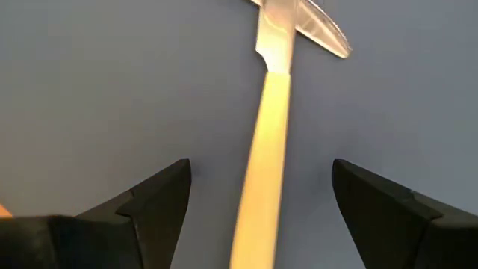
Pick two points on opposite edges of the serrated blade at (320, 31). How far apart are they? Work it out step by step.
True span ≈ 1.2 cm
Edge pixels: (313, 40), (330, 19)
Span in the image = √((330 − 313)² + (40 − 19)²) = 27 px
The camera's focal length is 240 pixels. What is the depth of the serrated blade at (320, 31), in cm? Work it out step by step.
Depth = focal length × true span ÷ span in the image = 240 × 1.2 ÷ 27 = 10.7 cm
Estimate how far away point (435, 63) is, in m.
0.107
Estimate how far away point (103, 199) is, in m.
0.111
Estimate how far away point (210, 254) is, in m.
0.113
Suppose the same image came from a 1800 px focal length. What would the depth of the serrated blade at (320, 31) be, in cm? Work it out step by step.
Depth = focal length × true span ÷ span in the image = 1800 × 1.2 ÷ 27 = 80.0 cm
